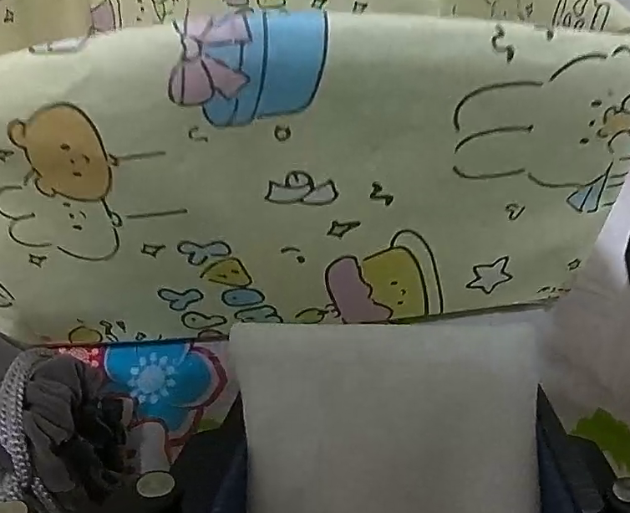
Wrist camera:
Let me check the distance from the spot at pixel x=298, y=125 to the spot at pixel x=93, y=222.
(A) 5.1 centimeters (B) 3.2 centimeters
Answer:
(A) 5.1 centimeters
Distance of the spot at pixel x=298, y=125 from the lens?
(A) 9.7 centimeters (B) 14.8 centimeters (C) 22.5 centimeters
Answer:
(A) 9.7 centimeters
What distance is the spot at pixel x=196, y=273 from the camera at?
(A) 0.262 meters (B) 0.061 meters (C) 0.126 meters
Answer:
(C) 0.126 meters
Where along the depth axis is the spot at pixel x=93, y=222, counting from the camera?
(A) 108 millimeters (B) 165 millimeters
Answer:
(A) 108 millimeters
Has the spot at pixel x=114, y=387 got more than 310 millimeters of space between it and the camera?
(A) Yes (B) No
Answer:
(B) No
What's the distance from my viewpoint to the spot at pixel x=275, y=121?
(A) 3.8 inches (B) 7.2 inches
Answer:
(A) 3.8 inches
